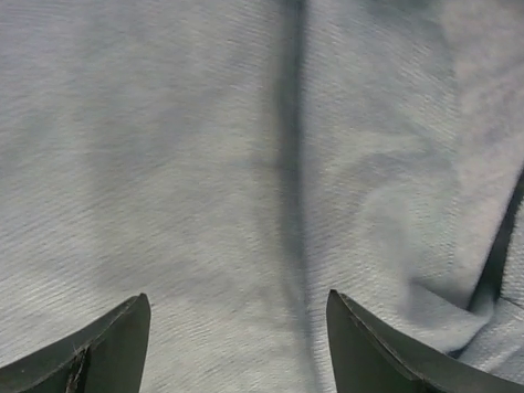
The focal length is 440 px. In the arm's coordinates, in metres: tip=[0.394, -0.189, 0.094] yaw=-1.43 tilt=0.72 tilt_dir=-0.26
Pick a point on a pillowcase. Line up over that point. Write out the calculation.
Pillowcase: at (212, 150)
Where the gripper would land: (186, 253)
Error right in the picture ≈ 0.014 m
Error up in the picture ≈ 0.051 m
Picture right, in the arm's axes = (cos(yaw), sin(yaw)) = (cos(-1.43), sin(-1.43)) = (0.140, -0.990)
Picture up, in the arm's axes = (-sin(yaw), cos(yaw)) = (0.990, 0.140)
Move = error right × picture right + error up × picture up = 0.014 × (0.140, -0.990) + 0.051 × (0.990, 0.140) = (0.052, -0.007) m
Goal = tip + move = (0.394, -0.189) + (0.052, -0.007) = (0.446, -0.196) m
Length of the move = √(0.052² + (-0.007)²) = 0.052 m
Already lined up (within 0.02 m)? 0.052 ≥ 0.02, so no
